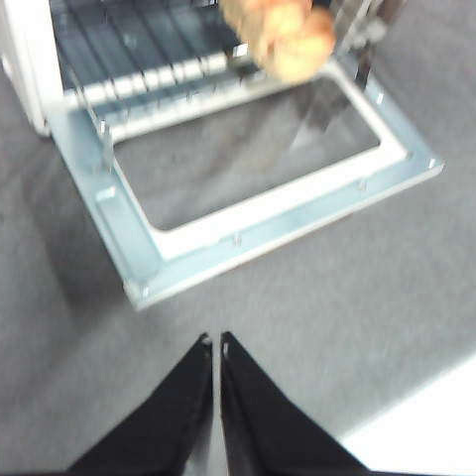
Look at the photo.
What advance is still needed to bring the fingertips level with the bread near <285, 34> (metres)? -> 0.233 m
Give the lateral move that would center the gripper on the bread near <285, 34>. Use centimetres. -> Right 4.7 cm
